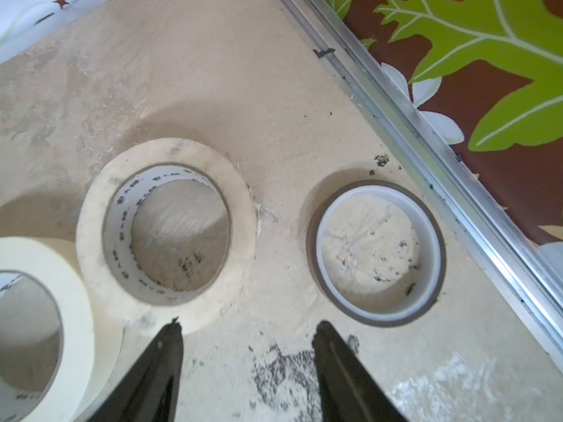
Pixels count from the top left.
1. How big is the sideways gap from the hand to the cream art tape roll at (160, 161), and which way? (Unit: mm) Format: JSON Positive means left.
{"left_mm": 57}
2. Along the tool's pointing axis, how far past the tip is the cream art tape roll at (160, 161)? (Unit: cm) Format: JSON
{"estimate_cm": 9.8}
